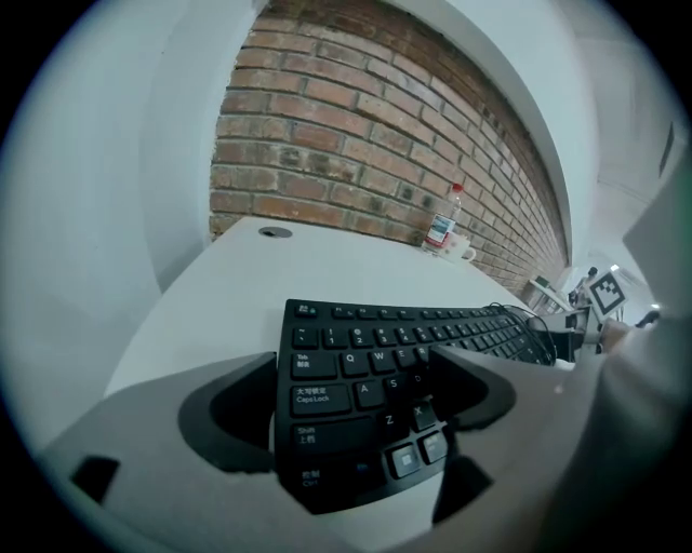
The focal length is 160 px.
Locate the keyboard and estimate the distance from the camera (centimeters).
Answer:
(323, 394), 8.3 centimeters

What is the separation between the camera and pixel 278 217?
37.1cm

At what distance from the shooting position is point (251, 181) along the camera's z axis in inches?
12.17

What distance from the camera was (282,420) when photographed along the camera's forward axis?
66 mm

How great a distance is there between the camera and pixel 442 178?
1.383ft

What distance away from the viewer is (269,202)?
346mm

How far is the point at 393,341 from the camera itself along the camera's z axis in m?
0.114

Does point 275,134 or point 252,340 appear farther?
point 275,134

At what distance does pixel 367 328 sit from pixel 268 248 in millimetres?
203

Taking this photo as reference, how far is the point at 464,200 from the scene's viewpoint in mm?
480

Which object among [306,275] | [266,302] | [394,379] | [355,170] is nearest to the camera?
[394,379]

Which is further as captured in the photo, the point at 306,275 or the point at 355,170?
the point at 355,170

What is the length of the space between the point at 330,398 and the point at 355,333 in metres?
0.046

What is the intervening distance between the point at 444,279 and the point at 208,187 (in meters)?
0.586

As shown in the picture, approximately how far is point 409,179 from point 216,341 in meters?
0.513

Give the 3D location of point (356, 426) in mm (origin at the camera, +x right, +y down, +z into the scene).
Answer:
(4, 85, 72)

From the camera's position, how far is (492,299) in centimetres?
33.1

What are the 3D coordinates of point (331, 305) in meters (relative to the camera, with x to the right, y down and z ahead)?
(-0.014, 0.023, 0.125)
